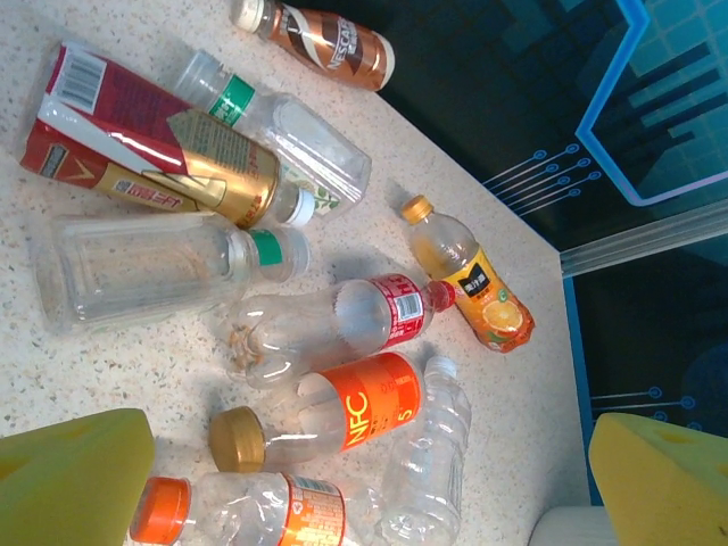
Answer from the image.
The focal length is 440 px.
How much farther forward along the tool axis is the red-label bottle at (341,324) than the fingertips, in cm? A rough figure will do.
21

From the fingertips, how far forward (along the gripper axis) is the juice bottle at (472,284), in cm? A rough figure will do.
35

Distance of the orange-label bottle at (358,412) from the gripper fingertips, in cm? A rough figure will do.
21

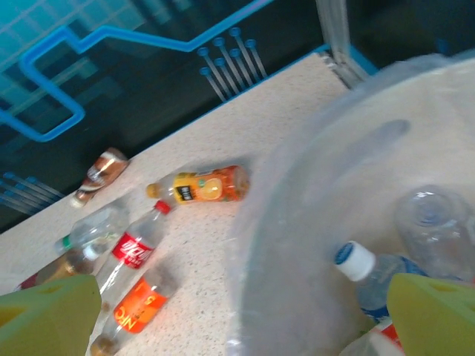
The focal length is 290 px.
How much farther forward along the tool axis is the bin at (349,148) than the fingertips, in cm? A rough figure will do.
12

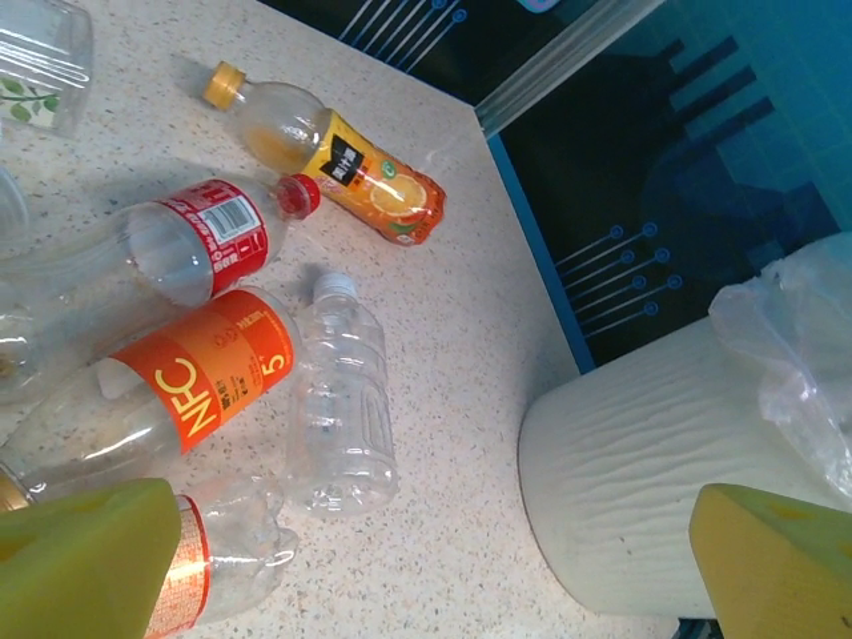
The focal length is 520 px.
How much farther forward along the tool axis is the orange juice bottle at (349,171) than the fingertips, in cm? A rough figure will do.
34

